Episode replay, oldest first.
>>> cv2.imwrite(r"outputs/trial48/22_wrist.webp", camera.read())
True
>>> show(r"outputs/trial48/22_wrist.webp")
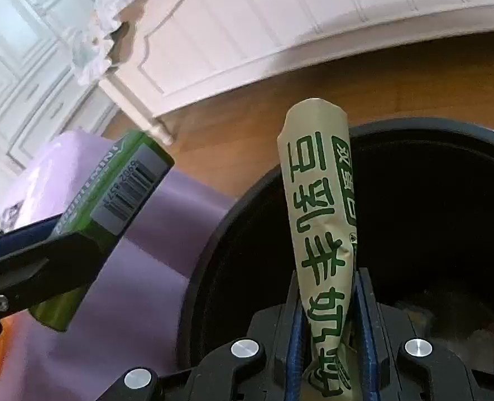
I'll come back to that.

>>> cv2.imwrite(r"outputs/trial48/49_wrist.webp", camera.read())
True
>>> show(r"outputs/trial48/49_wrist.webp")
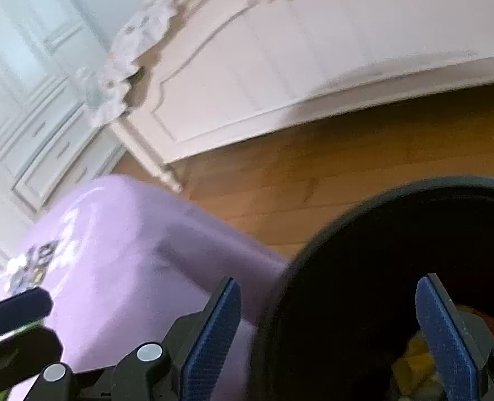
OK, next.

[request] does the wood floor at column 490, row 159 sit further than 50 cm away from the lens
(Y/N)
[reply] Y
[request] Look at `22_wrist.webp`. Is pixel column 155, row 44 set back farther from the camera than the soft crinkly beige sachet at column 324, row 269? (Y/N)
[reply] Y
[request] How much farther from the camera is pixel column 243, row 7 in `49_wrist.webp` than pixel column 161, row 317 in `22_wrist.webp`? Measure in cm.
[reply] 59.4
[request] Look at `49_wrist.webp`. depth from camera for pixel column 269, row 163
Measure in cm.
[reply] 130.9
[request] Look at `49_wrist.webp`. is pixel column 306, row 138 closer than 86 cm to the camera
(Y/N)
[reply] N
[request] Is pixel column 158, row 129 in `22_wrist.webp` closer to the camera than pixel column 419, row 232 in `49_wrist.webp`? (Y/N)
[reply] N
